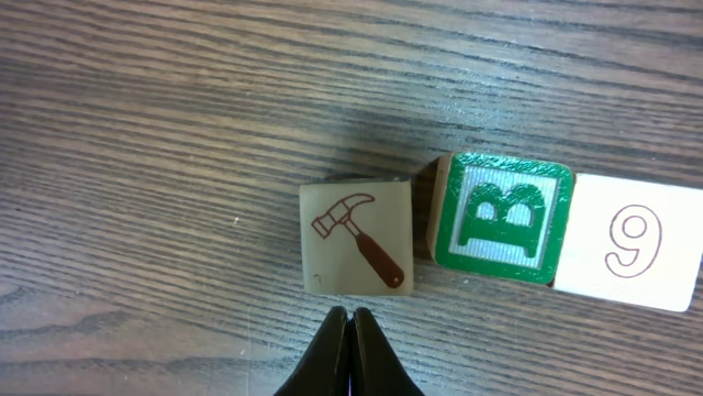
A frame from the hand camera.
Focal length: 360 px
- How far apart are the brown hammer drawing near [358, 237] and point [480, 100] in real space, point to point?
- about 6.1 centimetres
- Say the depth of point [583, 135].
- about 11.0 centimetres
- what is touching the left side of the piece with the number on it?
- the green-edged block with a b
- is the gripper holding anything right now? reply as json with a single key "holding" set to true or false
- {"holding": false}
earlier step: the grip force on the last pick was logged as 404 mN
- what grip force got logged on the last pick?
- 404 mN
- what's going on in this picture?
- a dark gripper tip points at three blocks on a wood-grain surface, one with a hammer picture, one with a green letter b and one with a number 9.
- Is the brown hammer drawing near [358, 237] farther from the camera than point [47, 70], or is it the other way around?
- point [47, 70]
